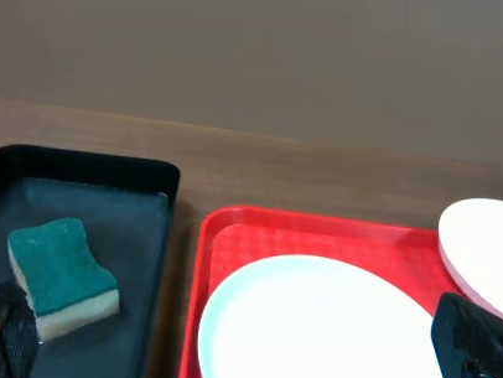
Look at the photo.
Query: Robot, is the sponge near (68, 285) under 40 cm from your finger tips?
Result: yes
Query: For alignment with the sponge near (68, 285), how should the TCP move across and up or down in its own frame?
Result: left 11.0 cm; down 11.4 cm
